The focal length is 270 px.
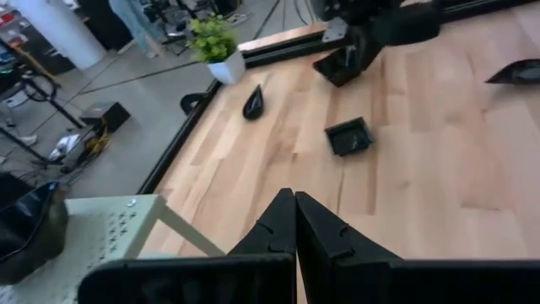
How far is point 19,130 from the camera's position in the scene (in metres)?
3.564

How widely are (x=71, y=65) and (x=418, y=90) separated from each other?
5.793m

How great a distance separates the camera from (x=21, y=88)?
8.685 feet

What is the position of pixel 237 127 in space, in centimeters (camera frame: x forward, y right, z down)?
(56.5, -7.2, -5.7)

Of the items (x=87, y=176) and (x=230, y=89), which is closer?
(x=230, y=89)

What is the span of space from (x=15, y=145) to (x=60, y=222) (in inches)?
151.73

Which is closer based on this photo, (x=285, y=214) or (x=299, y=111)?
(x=285, y=214)

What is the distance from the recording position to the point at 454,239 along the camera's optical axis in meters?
0.273

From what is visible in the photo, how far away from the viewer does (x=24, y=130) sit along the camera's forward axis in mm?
3563

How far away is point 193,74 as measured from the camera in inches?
130.62

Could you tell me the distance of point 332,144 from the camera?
0.409m

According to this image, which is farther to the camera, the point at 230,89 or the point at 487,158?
the point at 230,89

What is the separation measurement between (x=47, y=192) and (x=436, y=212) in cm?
41.3

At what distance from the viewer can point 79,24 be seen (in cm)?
437.8

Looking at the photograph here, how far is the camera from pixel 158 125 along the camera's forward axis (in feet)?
9.000

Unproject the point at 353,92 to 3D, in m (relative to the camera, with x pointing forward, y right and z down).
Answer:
(0.497, 0.149, -0.113)

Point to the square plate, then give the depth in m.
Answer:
[349,138], 0.410 m

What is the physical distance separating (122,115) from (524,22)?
345.7cm
